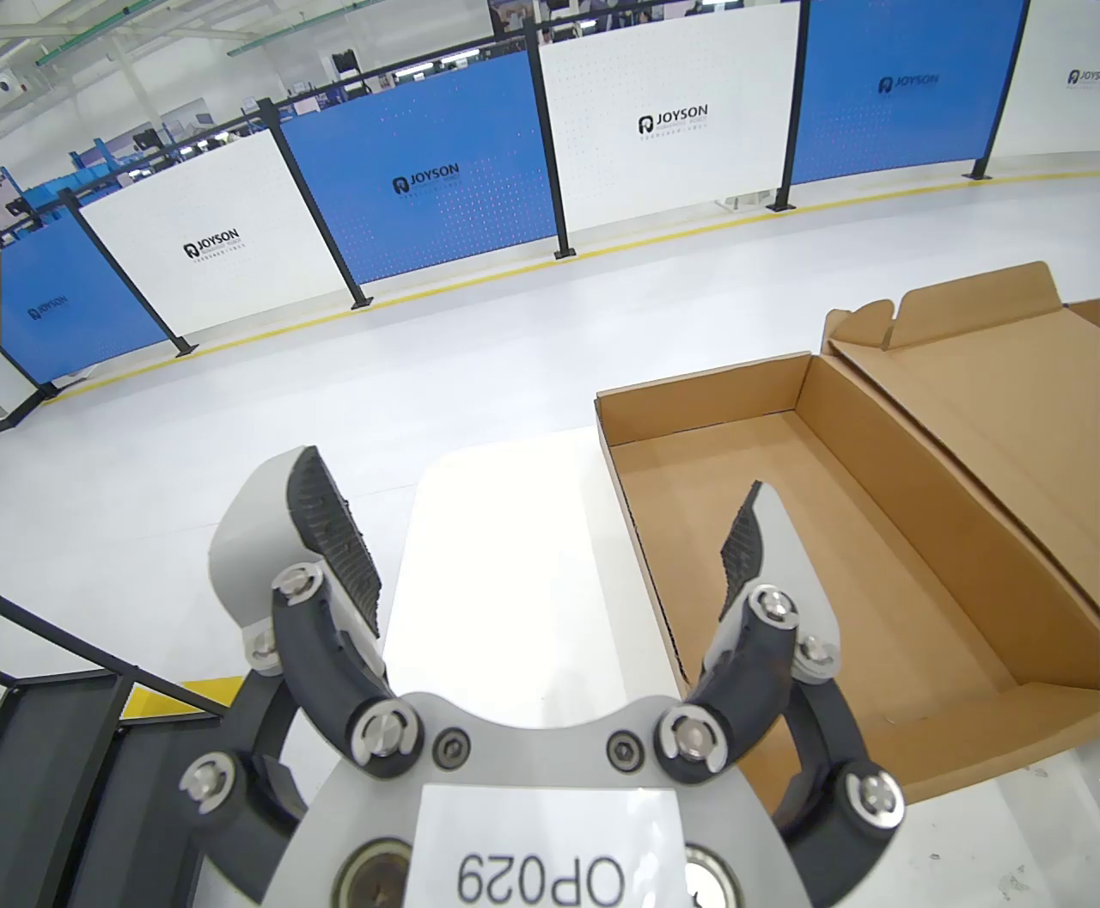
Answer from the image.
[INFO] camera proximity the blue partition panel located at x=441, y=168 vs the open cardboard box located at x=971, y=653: the open cardboard box
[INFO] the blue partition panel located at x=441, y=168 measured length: 128 centimeters
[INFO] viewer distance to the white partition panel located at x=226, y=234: 226 centimeters
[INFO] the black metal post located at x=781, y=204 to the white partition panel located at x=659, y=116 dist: 98 centimeters
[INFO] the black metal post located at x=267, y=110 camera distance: 192 centimeters
